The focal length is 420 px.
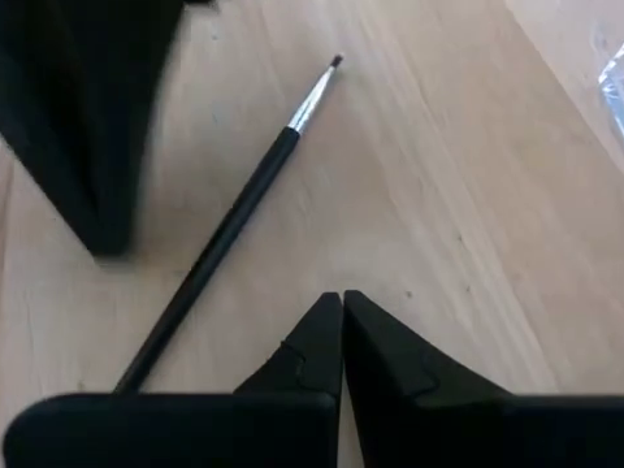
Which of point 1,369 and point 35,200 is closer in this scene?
point 1,369

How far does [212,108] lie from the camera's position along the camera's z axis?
0.143m

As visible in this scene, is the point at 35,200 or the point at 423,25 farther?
the point at 423,25

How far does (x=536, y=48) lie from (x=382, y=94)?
0.061m

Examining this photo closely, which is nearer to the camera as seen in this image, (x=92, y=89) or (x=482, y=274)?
(x=92, y=89)

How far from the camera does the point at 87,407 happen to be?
0.114ft

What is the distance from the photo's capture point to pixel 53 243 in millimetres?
123

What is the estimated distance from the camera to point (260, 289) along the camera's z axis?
0.379 feet

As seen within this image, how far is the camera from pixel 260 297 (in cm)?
11.5

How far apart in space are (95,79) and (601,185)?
14.1 cm

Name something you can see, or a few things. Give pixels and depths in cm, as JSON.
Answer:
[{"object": "brush", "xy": [228, 234], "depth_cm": 12.1}]

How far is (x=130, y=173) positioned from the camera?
109 millimetres

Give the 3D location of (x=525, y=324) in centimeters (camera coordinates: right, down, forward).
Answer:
(5.6, 2.4, 11.2)

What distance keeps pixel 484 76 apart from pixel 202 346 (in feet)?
0.425

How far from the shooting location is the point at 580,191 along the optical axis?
12.9cm

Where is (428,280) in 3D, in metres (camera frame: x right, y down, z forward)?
(0.032, 0.013, 0.118)

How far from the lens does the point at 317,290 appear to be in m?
0.116

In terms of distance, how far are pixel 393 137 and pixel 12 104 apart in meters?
0.104
